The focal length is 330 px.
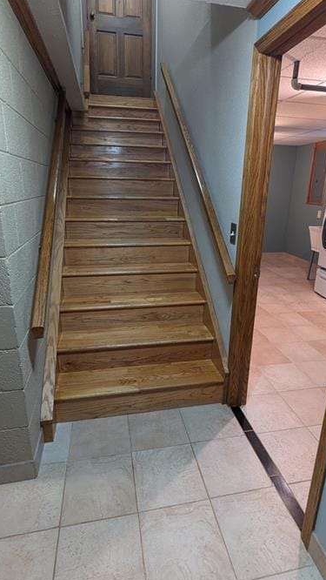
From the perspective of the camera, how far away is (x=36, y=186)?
5.72ft

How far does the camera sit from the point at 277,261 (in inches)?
227

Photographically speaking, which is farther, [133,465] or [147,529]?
[133,465]

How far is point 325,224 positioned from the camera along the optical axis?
391 centimetres

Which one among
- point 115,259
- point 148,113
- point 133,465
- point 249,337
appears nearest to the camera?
point 133,465

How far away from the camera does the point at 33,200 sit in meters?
1.66

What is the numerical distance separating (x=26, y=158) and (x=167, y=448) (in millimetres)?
1615

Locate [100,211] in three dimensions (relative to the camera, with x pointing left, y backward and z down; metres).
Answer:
(0.55, -2.86, -0.70)

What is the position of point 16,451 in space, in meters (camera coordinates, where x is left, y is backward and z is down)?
(0.66, -1.51, 0.73)

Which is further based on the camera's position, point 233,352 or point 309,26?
point 233,352

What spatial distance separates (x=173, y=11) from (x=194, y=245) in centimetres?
256

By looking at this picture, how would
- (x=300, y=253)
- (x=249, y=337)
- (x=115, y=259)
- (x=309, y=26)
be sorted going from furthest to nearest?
(x=300, y=253)
(x=115, y=259)
(x=249, y=337)
(x=309, y=26)

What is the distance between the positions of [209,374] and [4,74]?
1.84 m

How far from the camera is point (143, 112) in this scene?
378 centimetres

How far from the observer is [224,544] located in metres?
1.30

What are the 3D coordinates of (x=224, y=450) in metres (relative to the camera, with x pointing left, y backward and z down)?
(-0.33, -1.73, 0.84)

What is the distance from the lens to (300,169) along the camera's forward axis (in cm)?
579

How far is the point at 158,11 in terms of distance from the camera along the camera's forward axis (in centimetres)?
397

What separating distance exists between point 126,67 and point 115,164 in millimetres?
2265

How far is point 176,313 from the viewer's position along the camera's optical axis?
7.64 feet

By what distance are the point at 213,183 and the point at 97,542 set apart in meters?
1.97

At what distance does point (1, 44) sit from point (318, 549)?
2187 mm
